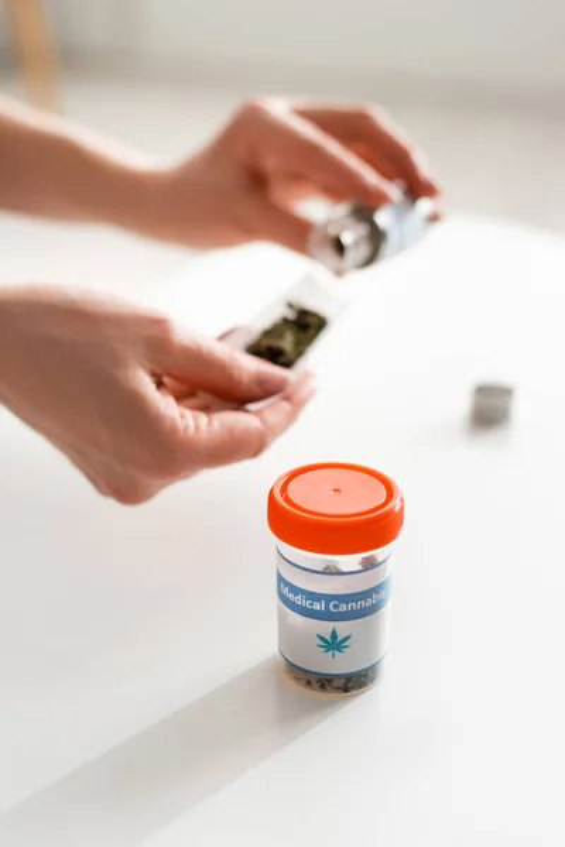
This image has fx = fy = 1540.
### I'm trying to tell which is farther from the camera, the plastic bottle seen at (334, 573) or the surface at (14, 521).
the surface at (14, 521)

### Give me the range from the camera to the orange bottle cap.
~48.2 centimeters

### How far away does the surface at (297, 617) sit from the point where this was shot?
~48.7 centimeters

### What's the camera depth reading for the surface at (308, 496)?
~48.9 centimeters

### Please tell me the depth of the surface at (263, 678) as seen from the camera.
~50.4 centimeters

